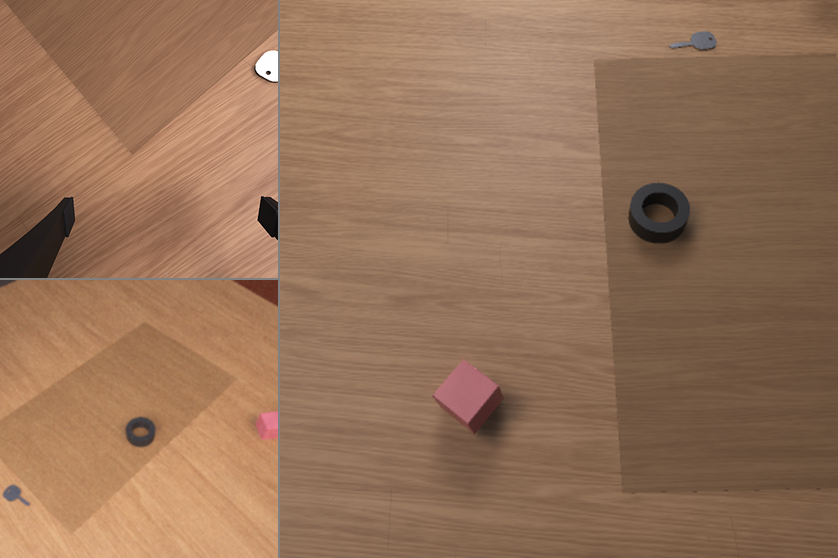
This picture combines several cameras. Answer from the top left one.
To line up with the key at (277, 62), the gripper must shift right.
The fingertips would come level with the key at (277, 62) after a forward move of 92 millimeters.
